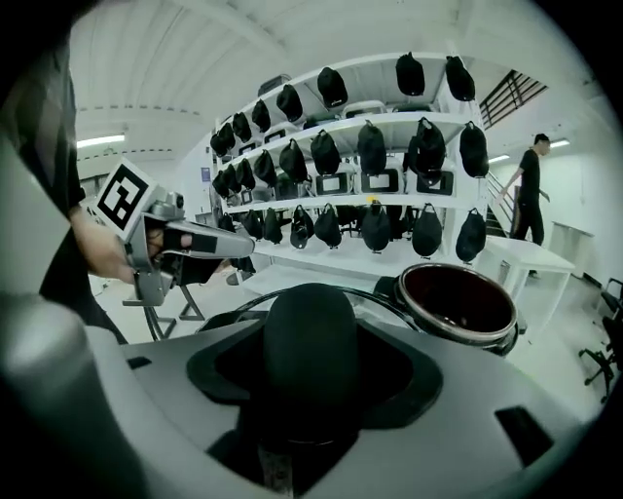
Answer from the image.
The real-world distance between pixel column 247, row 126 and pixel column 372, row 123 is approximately 93.0 centimeters.
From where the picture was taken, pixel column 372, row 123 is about 56.8 centimeters away.
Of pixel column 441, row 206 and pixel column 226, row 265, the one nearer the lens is pixel column 441, row 206.
